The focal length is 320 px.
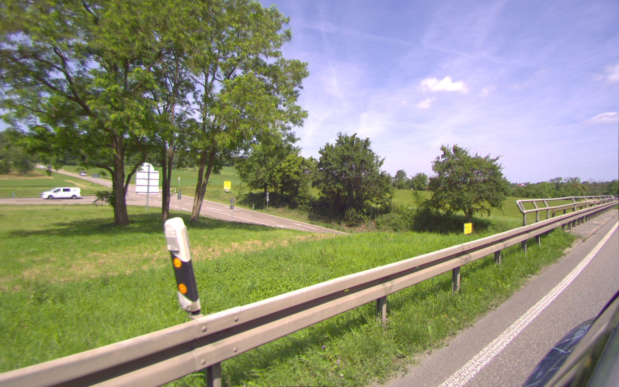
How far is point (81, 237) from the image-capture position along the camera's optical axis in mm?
13976

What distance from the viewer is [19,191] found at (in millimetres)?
55761

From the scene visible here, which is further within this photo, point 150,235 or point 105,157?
point 105,157

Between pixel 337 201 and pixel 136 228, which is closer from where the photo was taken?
pixel 136 228

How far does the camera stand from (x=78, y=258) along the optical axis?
9073 mm

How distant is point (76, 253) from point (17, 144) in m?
11.9

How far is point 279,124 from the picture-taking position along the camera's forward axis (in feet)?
60.9

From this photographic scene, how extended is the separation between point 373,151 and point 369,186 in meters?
5.59

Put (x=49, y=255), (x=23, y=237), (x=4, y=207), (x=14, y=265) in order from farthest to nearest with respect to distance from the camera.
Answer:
(x=4, y=207)
(x=23, y=237)
(x=49, y=255)
(x=14, y=265)

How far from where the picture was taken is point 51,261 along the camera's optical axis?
8.58 meters

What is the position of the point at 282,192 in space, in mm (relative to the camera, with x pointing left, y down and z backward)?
(3916, 492, -54543)

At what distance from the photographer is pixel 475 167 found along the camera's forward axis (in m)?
30.2

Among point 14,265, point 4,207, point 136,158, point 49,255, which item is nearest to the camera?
point 14,265

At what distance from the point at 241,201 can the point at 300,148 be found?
634 inches

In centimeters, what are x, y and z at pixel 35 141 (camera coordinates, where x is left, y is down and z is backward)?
(1427, -245, -1696)

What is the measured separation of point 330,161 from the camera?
1619 inches

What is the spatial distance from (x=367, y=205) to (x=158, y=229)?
32107 mm

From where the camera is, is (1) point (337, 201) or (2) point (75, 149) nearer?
(2) point (75, 149)

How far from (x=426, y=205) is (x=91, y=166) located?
3385 cm

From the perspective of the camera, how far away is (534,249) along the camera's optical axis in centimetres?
774

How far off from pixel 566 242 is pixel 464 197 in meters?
22.6

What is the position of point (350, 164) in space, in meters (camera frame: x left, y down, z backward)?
(-5.61, -2.96, -39.48)

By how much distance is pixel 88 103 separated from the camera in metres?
11.5
